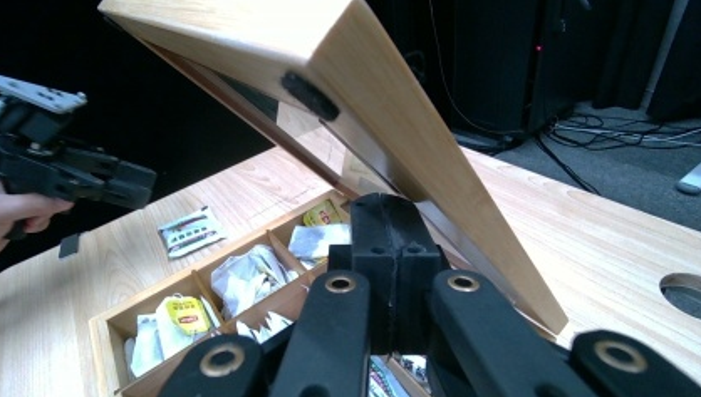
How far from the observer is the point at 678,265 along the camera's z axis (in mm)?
325

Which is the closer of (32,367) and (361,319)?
(361,319)

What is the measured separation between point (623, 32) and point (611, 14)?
10.8 cm

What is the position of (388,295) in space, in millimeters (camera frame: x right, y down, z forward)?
(8, 21, 78)

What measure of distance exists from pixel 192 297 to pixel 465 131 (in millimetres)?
1739

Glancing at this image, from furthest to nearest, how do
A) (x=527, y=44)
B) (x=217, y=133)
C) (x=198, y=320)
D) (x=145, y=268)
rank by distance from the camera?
(x=527, y=44) > (x=217, y=133) > (x=145, y=268) > (x=198, y=320)

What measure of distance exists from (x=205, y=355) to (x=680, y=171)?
1.960 meters

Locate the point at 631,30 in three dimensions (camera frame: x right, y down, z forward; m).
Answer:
(1.379, -0.824, 1.776)

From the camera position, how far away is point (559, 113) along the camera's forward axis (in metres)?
1.858

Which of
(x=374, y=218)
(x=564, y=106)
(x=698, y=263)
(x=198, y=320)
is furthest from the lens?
(x=564, y=106)

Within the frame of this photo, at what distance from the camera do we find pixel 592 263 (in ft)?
1.114

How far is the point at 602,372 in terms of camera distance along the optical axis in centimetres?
5.0

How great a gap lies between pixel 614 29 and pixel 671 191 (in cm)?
91.3

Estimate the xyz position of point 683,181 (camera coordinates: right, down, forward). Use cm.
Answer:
(123.1, -6.2, 134.1)

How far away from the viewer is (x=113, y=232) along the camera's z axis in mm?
491

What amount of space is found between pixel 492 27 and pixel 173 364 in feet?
5.354

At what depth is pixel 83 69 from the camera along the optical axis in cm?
70.8

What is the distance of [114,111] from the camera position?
2.540ft

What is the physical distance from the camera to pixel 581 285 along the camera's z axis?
0.322 metres

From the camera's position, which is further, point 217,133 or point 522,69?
point 522,69

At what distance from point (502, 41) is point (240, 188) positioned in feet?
4.531

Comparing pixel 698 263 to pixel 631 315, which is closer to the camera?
pixel 631 315

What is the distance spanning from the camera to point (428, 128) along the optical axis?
3.06 inches
